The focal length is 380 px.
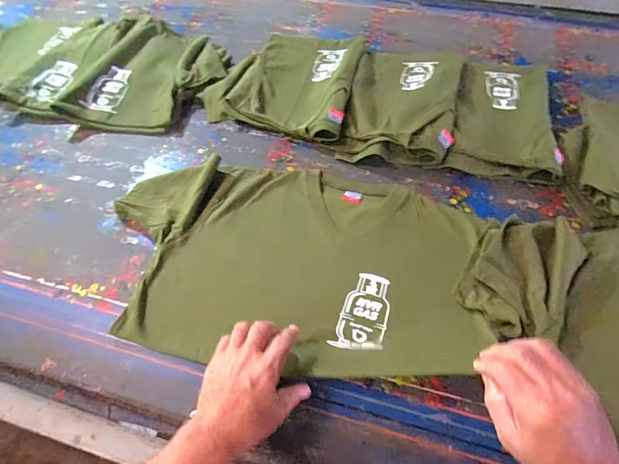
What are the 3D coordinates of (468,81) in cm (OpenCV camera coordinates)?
(35.6, -33.7, 86.2)

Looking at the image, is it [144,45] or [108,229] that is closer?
[108,229]

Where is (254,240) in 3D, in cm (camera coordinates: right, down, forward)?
(-9.2, 1.3, 64.1)

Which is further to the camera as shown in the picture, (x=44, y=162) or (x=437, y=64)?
(x=437, y=64)

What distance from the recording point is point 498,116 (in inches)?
30.90

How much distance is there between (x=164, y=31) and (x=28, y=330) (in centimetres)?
72.7

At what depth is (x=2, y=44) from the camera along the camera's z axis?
97.1 centimetres

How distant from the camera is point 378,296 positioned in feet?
1.90

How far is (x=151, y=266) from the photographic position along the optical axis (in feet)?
1.99

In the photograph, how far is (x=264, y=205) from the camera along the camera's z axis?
0.67 meters

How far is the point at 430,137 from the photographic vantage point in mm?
709

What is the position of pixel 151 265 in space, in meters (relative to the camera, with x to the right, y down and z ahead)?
(-0.249, 0.053, 0.607)

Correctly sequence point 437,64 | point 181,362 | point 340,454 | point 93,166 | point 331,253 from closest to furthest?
point 340,454, point 181,362, point 331,253, point 93,166, point 437,64

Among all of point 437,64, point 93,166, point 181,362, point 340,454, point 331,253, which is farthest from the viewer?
point 437,64

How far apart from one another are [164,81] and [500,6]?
3.182 feet

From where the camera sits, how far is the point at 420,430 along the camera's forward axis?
48.5cm

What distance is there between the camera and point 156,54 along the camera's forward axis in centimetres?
88.0

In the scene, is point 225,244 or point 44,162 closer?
point 225,244

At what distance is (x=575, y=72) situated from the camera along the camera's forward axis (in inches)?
34.38

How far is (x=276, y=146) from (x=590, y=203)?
0.57m

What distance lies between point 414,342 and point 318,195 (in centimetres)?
28.9

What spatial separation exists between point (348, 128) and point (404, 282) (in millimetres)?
336

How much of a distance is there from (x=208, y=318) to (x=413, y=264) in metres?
0.33
